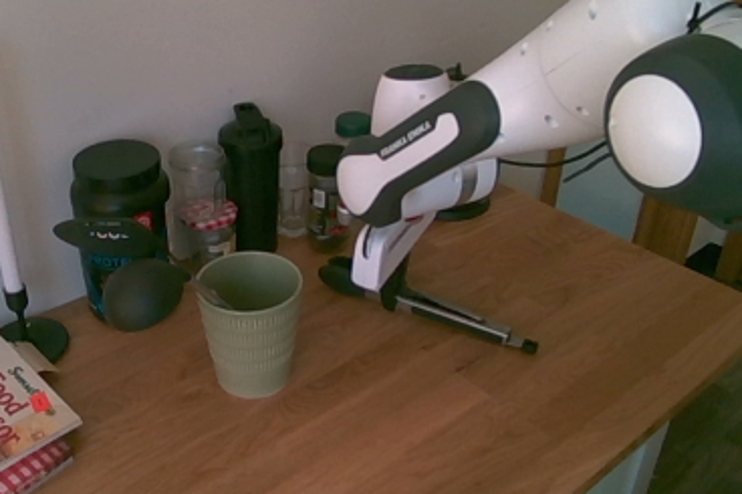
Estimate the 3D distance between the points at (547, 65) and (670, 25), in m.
0.10
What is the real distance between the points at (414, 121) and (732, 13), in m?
0.27
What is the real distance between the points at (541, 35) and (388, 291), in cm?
49.5
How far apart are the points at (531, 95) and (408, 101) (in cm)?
25.2
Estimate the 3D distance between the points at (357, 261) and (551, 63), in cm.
40.3
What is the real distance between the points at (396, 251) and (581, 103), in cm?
41.3
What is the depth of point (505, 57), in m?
0.67
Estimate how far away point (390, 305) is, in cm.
107.8
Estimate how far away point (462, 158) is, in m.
0.70
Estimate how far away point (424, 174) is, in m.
0.74
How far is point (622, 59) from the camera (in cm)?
55.6
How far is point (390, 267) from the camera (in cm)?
98.6
